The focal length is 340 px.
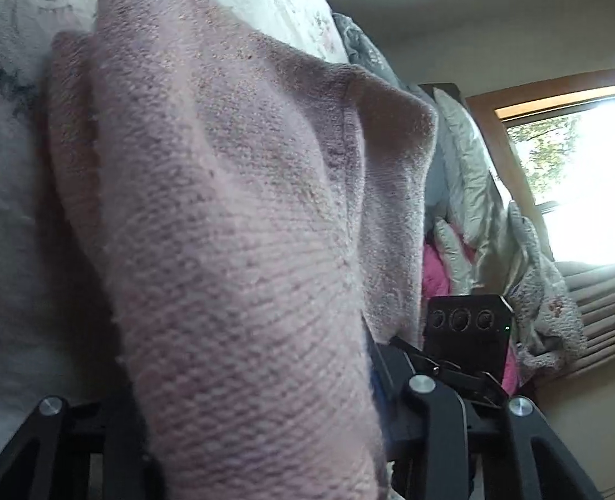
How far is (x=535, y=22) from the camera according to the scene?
1.51 metres

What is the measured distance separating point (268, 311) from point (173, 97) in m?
0.06

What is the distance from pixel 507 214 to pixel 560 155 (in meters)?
0.97

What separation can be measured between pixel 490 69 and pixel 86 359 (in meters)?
2.23

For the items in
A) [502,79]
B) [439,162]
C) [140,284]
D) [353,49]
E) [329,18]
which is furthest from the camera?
[502,79]

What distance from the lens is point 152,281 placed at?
5.9cm

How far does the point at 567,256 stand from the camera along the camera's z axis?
1.39 m

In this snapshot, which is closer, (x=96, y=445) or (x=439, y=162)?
(x=96, y=445)

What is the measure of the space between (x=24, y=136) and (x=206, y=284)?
0.08 meters

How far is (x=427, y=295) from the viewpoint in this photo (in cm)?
103.7

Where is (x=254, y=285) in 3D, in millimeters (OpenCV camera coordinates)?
(-10, 7, 64)

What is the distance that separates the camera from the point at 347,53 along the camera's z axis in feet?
3.24

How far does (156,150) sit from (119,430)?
0.06 meters

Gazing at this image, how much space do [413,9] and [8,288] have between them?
7.414 feet

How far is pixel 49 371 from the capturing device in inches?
2.85

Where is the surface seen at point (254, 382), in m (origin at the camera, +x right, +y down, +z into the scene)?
(-0.009, 0.023, 0.056)

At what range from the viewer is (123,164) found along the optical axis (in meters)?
0.06

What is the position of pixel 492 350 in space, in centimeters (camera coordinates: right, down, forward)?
(16.1, 8.8, 25.7)

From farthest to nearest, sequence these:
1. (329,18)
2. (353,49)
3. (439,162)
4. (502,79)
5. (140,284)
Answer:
(502,79) → (439,162) → (353,49) → (329,18) → (140,284)

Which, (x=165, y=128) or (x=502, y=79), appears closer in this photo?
(x=165, y=128)

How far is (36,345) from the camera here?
70mm

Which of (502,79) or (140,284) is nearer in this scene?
(140,284)

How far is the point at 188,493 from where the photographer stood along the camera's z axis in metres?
0.05
